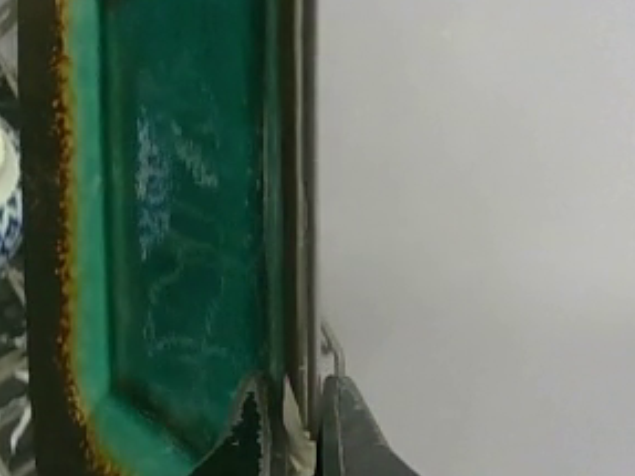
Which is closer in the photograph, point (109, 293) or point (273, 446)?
point (273, 446)

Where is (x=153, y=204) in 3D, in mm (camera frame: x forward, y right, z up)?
(204, -38, 8)

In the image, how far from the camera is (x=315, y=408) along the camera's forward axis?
0.122 metres

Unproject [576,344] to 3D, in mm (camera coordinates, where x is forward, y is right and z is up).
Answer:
(477, 143, -59)

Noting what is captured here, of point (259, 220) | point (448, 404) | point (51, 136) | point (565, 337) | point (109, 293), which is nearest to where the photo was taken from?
point (259, 220)

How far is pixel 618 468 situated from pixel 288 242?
0.450m

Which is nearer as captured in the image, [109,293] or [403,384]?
[109,293]

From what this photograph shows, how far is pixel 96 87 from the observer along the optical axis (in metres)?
0.246

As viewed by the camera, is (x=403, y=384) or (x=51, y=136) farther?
(x=403, y=384)

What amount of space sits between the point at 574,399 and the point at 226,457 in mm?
430

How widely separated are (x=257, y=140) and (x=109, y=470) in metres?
0.128

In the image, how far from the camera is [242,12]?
15.0 cm

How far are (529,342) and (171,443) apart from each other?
0.327 m

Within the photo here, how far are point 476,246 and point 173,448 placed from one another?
305mm

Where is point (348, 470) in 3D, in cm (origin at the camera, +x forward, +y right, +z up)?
(9.7, 0.3, -2.6)

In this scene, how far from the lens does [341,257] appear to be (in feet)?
1.723

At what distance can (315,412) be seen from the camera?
0.393 feet

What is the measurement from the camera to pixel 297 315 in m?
0.117

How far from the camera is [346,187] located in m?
0.499

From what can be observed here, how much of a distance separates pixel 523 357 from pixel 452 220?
0.093 m

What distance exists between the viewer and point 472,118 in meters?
0.442

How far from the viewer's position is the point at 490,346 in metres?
0.506

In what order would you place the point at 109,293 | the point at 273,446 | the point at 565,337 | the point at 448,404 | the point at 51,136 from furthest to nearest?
the point at 448,404
the point at 565,337
the point at 51,136
the point at 109,293
the point at 273,446
